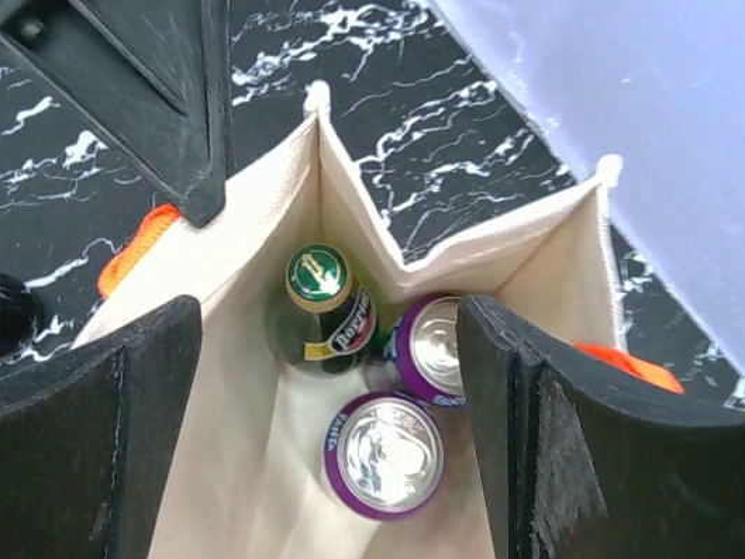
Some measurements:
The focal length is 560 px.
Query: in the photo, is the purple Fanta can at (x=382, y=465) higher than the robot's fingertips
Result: No.
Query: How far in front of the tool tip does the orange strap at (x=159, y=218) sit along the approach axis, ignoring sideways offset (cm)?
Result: 4.3 cm.
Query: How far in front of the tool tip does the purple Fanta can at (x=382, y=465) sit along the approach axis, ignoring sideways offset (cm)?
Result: 0.8 cm.
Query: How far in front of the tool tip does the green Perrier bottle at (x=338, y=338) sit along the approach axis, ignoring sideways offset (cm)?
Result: 6.1 cm.
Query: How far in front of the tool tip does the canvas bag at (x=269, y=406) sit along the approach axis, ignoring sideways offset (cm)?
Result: 7.2 cm.
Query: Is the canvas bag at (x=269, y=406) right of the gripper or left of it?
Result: Left!
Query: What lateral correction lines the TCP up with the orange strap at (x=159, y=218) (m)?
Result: 0.058 m left, roughly.
